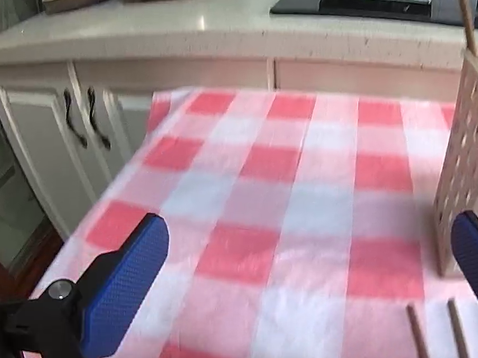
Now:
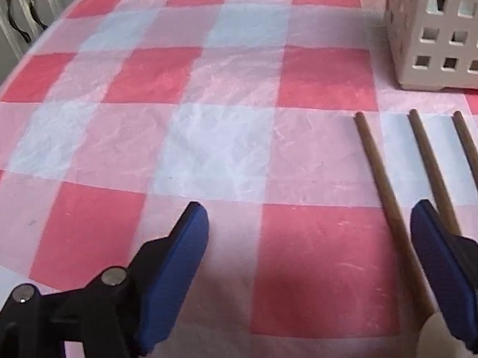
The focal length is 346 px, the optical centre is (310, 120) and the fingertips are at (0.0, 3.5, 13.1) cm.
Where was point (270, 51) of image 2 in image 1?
[339, 241]
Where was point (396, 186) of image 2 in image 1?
out of view
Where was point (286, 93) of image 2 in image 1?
[354, 284]
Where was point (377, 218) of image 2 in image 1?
out of view
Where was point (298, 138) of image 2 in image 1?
[364, 325]
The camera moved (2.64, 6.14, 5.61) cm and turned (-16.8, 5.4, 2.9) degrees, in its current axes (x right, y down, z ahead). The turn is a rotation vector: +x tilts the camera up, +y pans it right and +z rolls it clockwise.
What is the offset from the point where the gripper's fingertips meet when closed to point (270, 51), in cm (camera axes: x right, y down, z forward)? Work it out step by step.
In image 1: (339, 241)
Lens distortion: too large to triangulate
Depth by eye ≈ 22.5 cm
Right of the camera ≈ -2.7 cm
Down from the camera ≈ -4.6 cm
Offset = (right, down, depth) − fingertips = (-2.7, -4.6, 22.5) − (0.0, 3.5, 13.1) = (-2.7, -8.1, 9.4) cm
Would closing now pinch that exact spot? no
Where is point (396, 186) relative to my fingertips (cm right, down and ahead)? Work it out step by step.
In image 1: out of view, so can't triangulate
Depth by eye ≈ 15.6 cm
Right of the camera ≈ 4.0 cm
Down from the camera ≈ 3.1 cm
Offset = (right, down, depth) − fingertips = (4.0, 3.1, 15.6) − (0.0, 3.5, 13.1) = (4.0, -0.4, 2.5) cm
Would closing now pinch that exact spot? no
